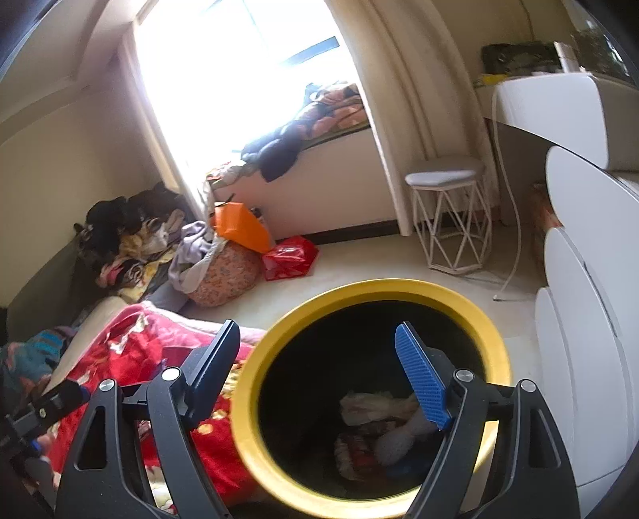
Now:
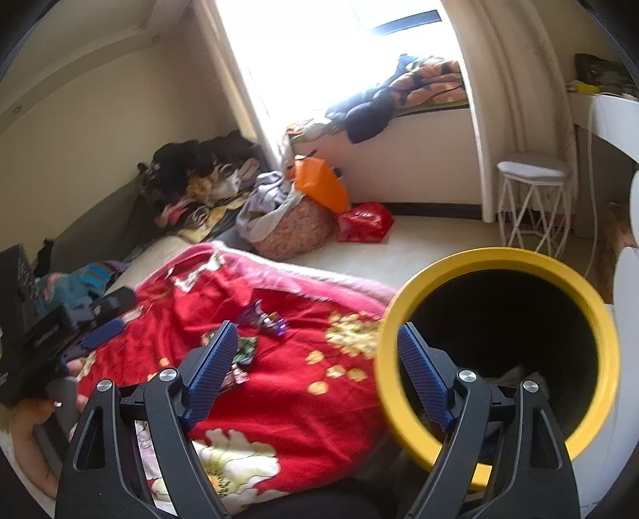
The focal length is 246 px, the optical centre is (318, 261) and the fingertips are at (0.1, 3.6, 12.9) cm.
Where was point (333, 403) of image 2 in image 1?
[218, 441]
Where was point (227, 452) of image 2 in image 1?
[154, 483]
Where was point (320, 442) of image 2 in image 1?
[212, 472]
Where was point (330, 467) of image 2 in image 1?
[224, 493]
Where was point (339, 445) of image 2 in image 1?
[228, 474]
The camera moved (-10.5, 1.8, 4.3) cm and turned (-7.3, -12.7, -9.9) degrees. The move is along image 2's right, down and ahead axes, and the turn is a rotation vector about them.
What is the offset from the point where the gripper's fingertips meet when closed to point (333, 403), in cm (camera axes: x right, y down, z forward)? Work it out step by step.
Same point in image 1: (218, 441)
Lens distortion: too large to triangulate
Depth by eye: about 20.1 cm
Right of the camera: about 1.3 cm
Down from the camera: about 13.2 cm
From the fingertips = (right, down, depth) - fingertips = (1.3, 13.2, 20.1) - (0.1, 3.6, 12.9) = (1.2, 9.6, 7.2) cm
Would the fingertips close on that exact spot? no
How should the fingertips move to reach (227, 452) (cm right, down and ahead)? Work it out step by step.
Same point in image 1: (154, 483)
Lens distortion: too large to triangulate
Depth by eye: about 17.2 cm
Right of the camera: about -8.9 cm
Down from the camera: about 18.6 cm
From the fingertips = (right, down, depth) - fingertips = (-8.9, 18.6, 17.2) - (0.1, 3.6, 12.9) = (-9.0, 15.0, 4.3) cm
Would the fingertips close on that exact spot? no
